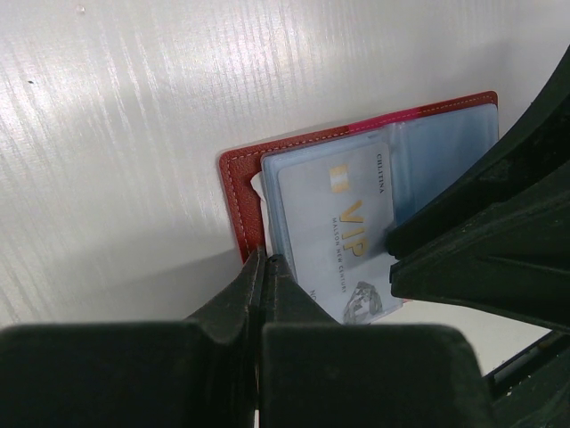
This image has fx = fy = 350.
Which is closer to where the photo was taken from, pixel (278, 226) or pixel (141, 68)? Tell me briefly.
Pixel (141, 68) is closest.
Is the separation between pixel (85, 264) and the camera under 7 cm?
No.
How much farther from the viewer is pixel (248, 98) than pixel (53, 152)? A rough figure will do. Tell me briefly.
Close to 2 cm.
